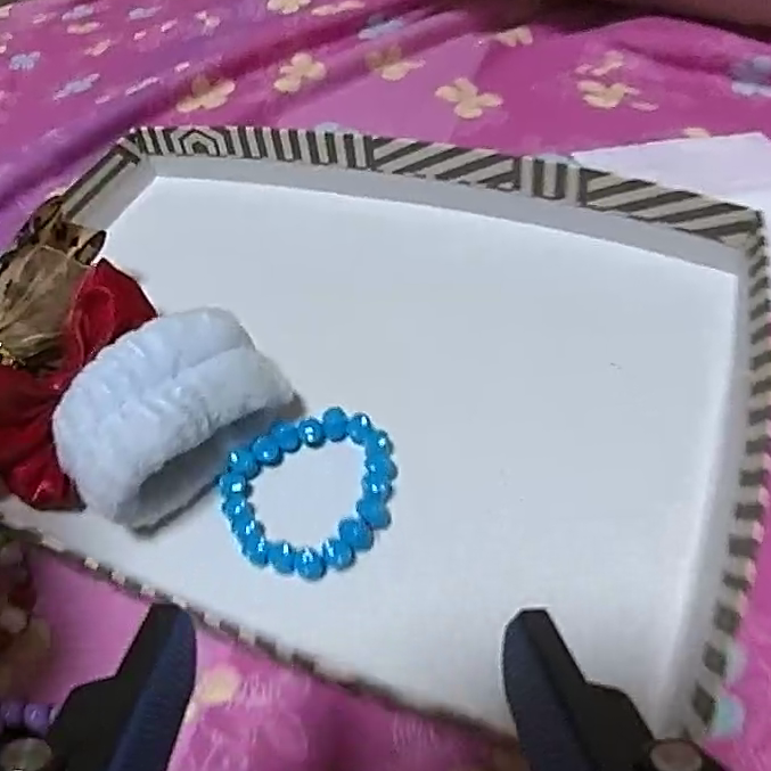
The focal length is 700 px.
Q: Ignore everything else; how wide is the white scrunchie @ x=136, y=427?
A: The white scrunchie @ x=136, y=427: about 7.9 cm.
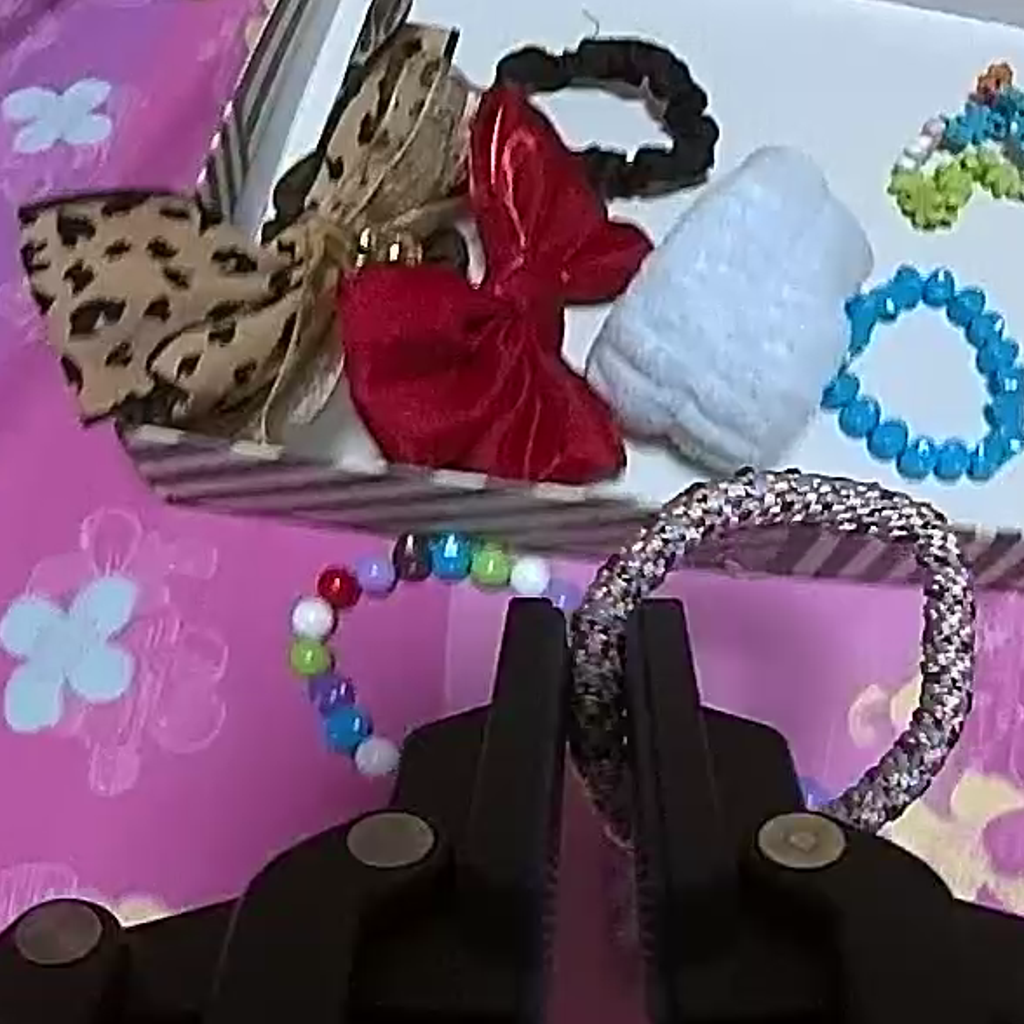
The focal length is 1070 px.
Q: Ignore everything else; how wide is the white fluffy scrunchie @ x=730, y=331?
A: The white fluffy scrunchie @ x=730, y=331: about 4.8 cm.
